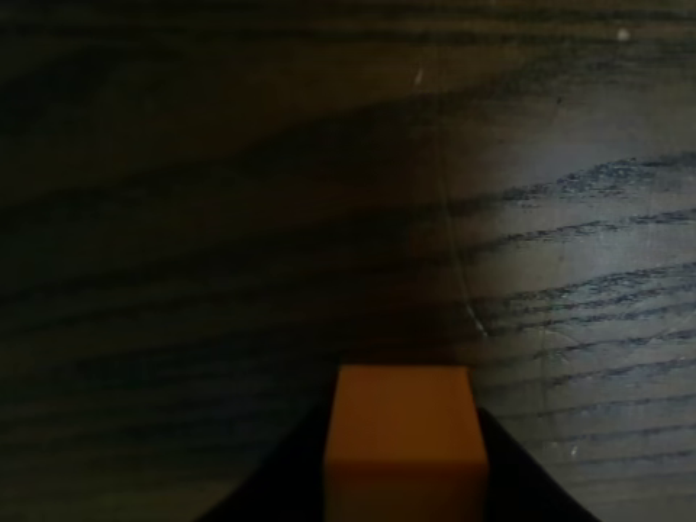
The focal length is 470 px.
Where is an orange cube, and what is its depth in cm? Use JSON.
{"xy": [408, 469], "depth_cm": 7.3}
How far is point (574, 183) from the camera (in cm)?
8.3
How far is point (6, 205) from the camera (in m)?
0.083
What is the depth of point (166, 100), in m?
0.077
